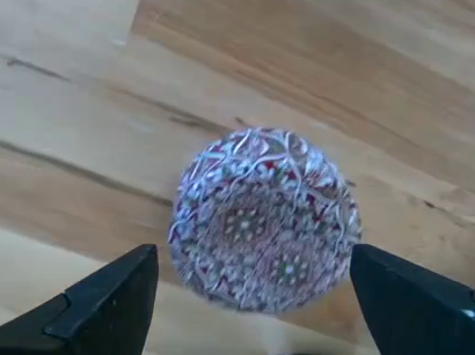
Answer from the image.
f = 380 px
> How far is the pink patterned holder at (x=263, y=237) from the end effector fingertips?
Around 0.6 centimetres to the pink patterned holder at (x=263, y=237).
